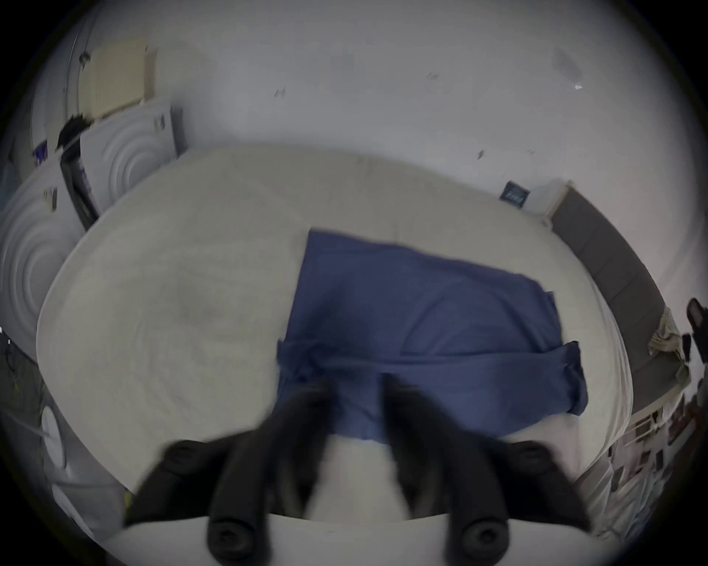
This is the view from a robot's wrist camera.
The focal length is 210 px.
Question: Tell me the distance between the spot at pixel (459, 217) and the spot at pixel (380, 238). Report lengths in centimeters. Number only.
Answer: 32.1

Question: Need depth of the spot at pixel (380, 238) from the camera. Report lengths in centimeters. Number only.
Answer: 40.6

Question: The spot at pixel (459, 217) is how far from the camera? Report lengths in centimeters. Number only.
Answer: 55.8

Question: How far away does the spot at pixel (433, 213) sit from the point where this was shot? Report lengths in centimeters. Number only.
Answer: 53.4

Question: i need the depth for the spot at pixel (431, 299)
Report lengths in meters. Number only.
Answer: 0.337

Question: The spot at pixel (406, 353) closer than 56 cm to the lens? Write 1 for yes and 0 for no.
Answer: 1

